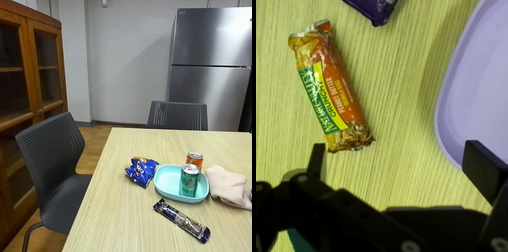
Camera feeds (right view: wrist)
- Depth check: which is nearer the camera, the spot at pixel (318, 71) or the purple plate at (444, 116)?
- The spot at pixel (318, 71) is nearer the lens.
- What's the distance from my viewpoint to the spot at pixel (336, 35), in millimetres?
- Approximately 241 millimetres.
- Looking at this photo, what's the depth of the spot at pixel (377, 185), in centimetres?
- It's roughly 28.5 centimetres from the lens.
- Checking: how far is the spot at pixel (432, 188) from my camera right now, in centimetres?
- The depth is 28.5 centimetres.
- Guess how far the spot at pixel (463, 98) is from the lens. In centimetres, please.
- 25.5 centimetres or so.
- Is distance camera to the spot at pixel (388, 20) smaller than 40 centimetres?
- yes
